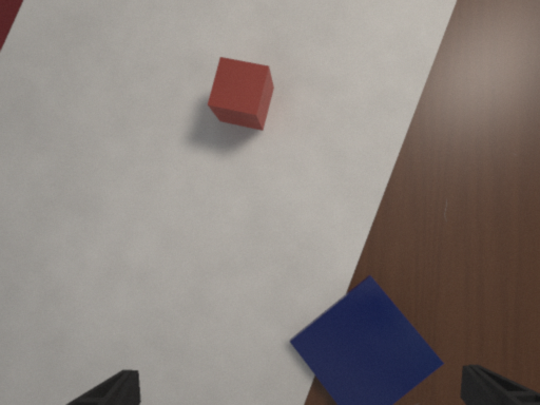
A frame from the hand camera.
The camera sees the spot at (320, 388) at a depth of 210 mm.
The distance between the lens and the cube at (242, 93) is 202 mm.
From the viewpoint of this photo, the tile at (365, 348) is 204 mm away.
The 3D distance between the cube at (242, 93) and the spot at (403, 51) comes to 108 mm.
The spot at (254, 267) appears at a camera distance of 221 mm.
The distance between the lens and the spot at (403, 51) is 224 mm.
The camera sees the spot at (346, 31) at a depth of 230 mm.
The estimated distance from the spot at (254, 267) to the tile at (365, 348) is 80 mm.
